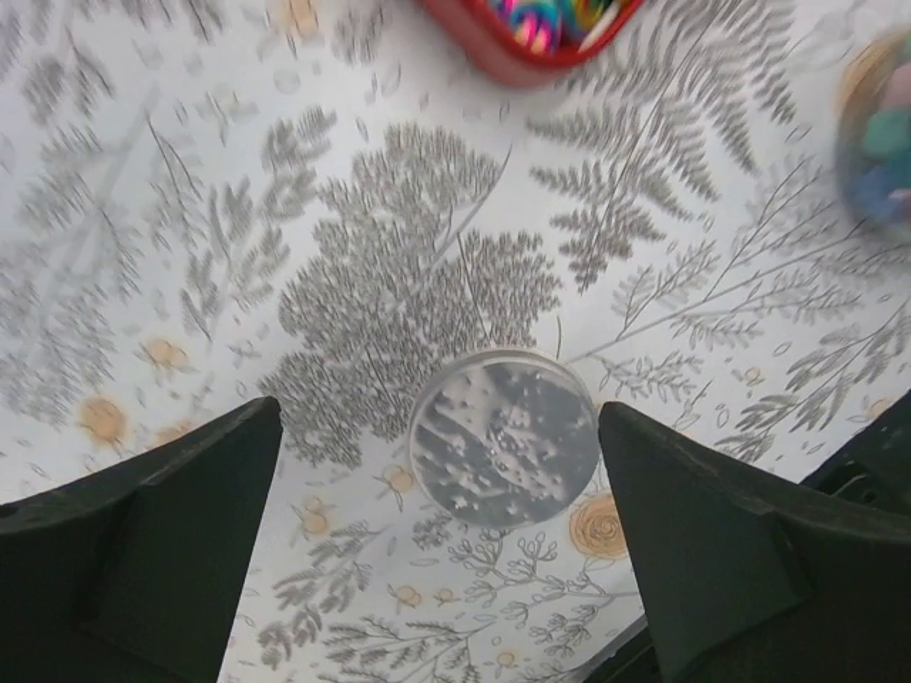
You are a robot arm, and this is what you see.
From the end effector fingertips to the round tin at 504,451 it is 4.4 inches.
The Euclidean distance from the gripper fingertips to the red tray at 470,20 is 4.4 inches.
